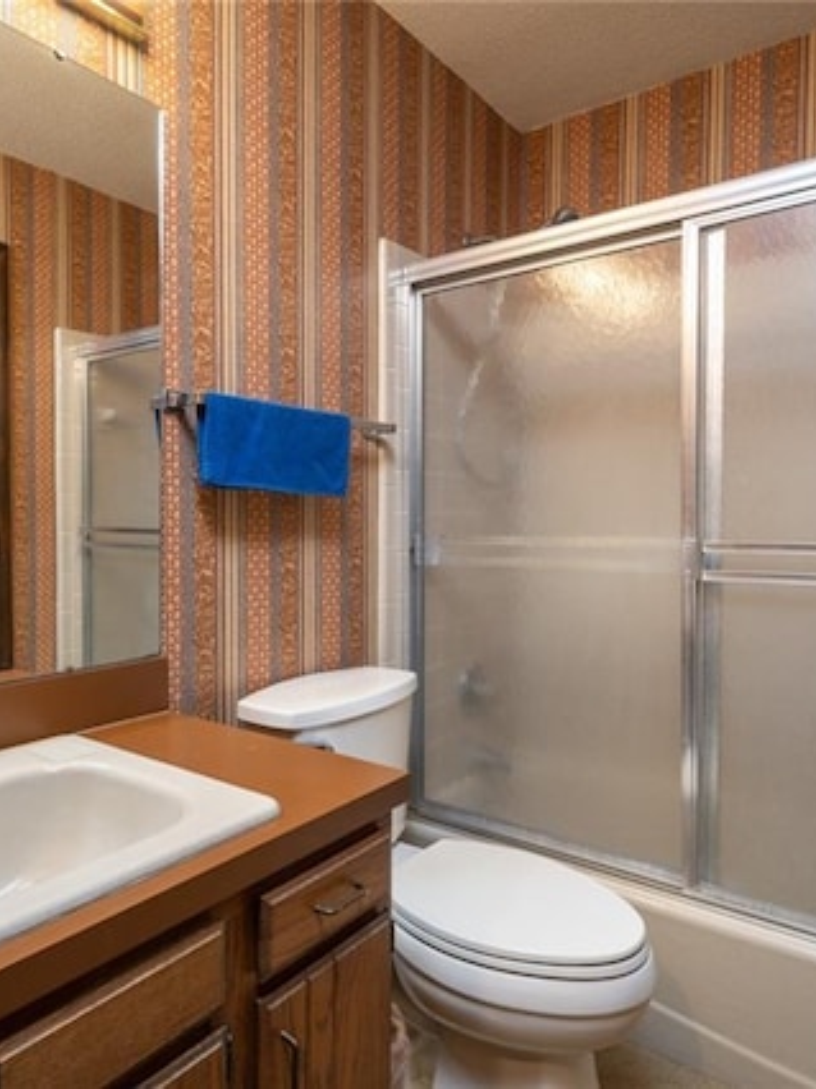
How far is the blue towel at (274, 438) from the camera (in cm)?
141.0
